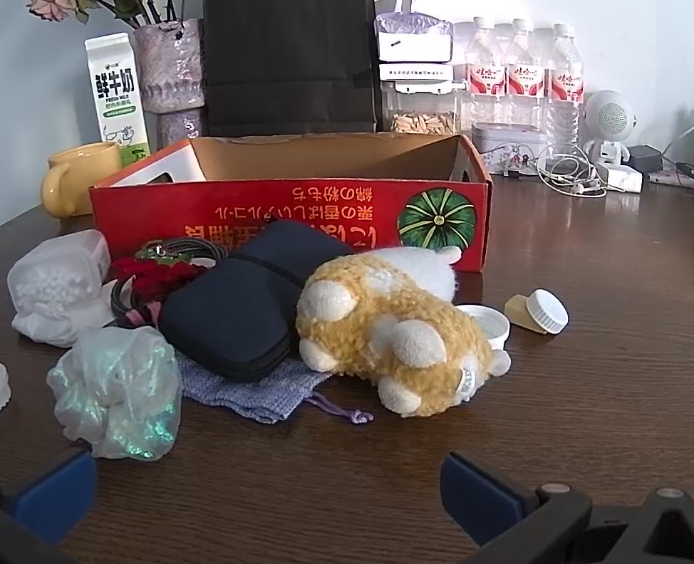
Ranking the surface at (622,0) and the surface at (190,450) by depth, the farther comes out as the surface at (622,0).
The depth of the surface at (426,217) is 39.2 centimetres.
Ranking the surface at (198,188) and the surface at (527,145) by depth, the farther comes out as the surface at (527,145).
